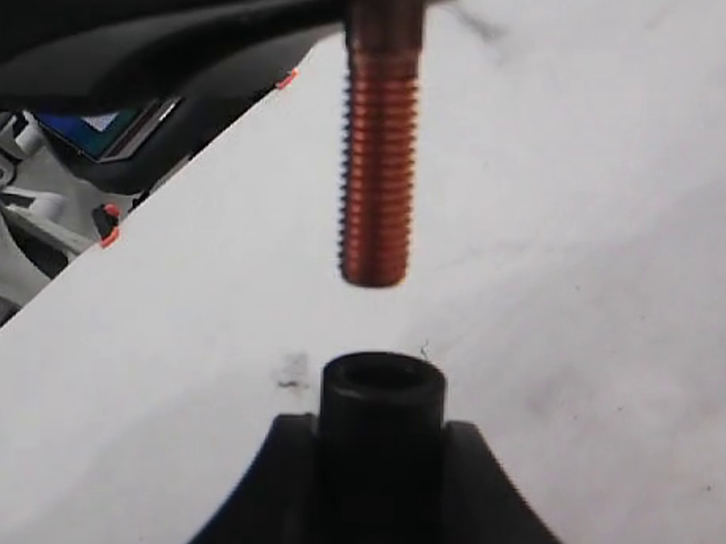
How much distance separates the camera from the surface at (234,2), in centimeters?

Depth: 10 centimeters.

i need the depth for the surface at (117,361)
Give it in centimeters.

Depth: 50 centimeters.

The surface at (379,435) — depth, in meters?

The surface at (379,435) sits about 0.10 meters away.

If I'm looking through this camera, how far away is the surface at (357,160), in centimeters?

11 centimeters or so.

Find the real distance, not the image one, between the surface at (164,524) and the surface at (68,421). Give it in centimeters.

Best guess: 16 centimeters.

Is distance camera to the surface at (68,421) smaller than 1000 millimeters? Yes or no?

Yes

